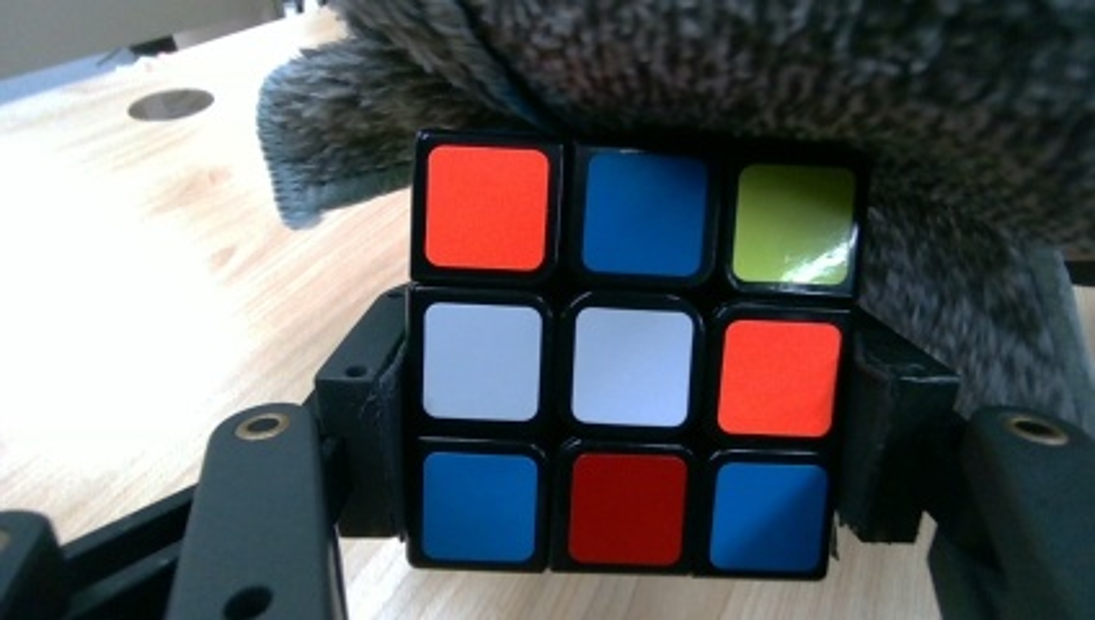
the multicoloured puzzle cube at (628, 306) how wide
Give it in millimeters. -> approximately 62 mm
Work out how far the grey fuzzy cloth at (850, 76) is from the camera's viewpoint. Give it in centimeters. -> approximately 6.9 cm
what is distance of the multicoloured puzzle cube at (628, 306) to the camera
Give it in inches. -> approximately 3.1 in
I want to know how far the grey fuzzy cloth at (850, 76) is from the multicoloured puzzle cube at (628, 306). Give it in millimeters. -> approximately 40 mm
